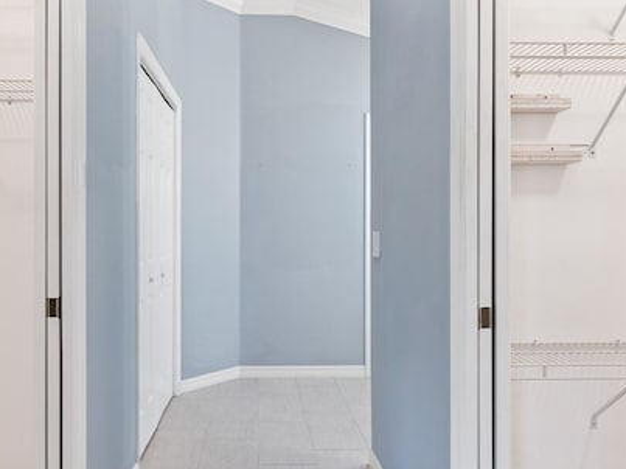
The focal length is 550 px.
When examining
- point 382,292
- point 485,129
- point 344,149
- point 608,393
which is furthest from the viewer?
point 344,149

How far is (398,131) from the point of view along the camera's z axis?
2.28 meters

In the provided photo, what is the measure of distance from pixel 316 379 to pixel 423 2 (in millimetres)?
3321

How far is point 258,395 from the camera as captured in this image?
4064 mm

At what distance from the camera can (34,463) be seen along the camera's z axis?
1660mm

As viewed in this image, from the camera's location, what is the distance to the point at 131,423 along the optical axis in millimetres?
2418

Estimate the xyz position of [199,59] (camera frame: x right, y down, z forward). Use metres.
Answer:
(-0.91, -1.39, 4.32)

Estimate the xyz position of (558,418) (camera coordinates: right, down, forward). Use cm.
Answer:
(89, 68, 211)

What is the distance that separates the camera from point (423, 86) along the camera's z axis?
6.46ft

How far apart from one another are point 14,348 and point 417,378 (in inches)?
69.5

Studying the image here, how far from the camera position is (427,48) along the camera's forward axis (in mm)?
1921

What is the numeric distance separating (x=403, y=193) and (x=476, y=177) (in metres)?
0.57

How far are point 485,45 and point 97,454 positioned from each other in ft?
6.03

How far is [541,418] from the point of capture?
2111 millimetres

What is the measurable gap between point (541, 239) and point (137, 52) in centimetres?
194

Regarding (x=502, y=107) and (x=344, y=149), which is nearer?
(x=502, y=107)

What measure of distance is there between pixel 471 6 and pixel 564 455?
1604 mm

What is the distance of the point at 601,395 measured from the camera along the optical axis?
212cm

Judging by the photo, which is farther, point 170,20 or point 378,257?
point 170,20

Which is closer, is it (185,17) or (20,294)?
(20,294)

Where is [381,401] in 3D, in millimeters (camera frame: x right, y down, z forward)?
(310, 773, 2579)

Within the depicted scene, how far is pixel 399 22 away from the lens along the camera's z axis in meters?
2.27

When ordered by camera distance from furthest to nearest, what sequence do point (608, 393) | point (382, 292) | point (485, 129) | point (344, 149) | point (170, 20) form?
point (344, 149), point (170, 20), point (382, 292), point (608, 393), point (485, 129)
